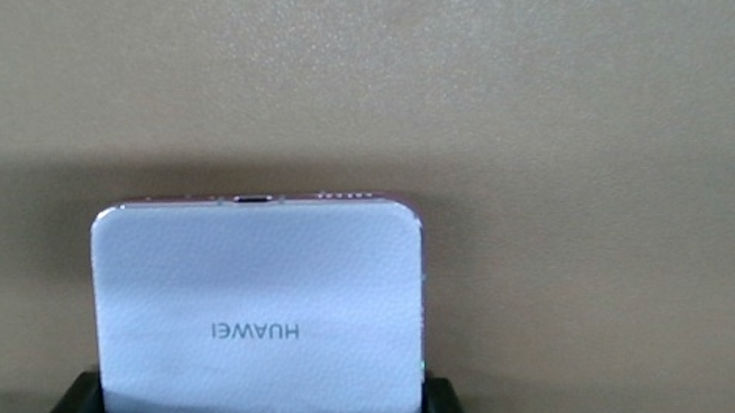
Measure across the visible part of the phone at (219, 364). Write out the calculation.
True size: about 7.1 cm
Edge pixels: (100, 364), (422, 364)
Size in pixels = 422 - 100 = 322 px
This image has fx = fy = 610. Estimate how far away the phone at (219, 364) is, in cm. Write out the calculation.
Distance = focal length * true size / size in pixels = 610 * 7.1 / 322 = 13.5 cm
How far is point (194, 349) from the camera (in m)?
0.134
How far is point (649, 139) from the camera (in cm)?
14.4
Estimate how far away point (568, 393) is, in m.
0.151
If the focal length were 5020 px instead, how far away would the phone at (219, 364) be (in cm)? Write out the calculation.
Distance = focal length * true size / size in pixels = 5020 * 7.1 / 322 = 110.7 cm
